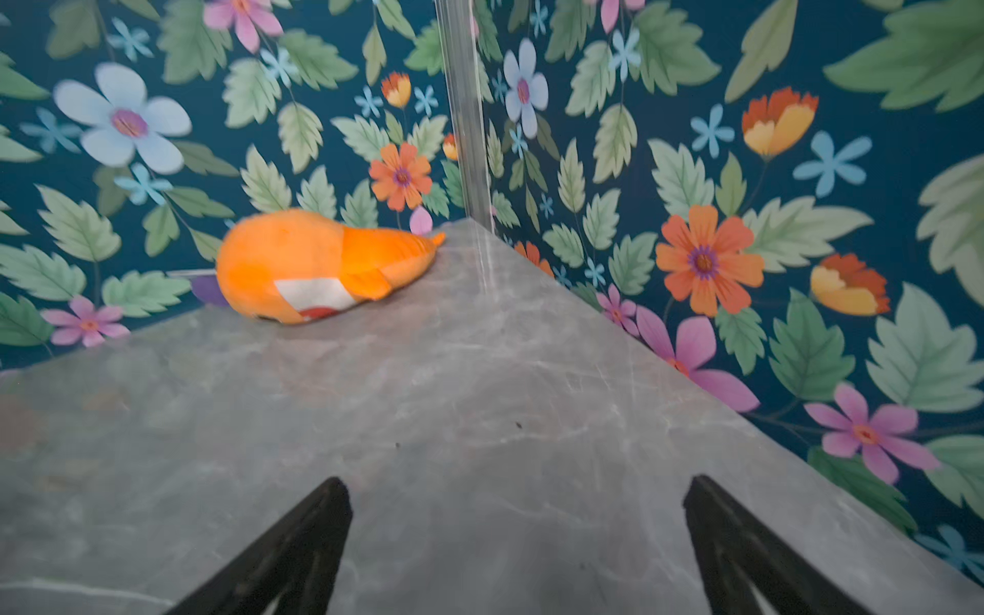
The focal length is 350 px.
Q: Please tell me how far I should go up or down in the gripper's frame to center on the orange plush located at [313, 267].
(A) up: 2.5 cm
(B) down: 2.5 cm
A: B
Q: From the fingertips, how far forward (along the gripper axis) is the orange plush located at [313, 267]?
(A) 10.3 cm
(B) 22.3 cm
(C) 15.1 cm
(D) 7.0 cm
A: B
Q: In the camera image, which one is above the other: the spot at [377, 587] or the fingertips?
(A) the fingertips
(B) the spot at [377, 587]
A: A
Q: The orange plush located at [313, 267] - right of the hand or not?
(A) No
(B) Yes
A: A
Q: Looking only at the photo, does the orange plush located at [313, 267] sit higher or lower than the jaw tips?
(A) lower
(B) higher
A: B
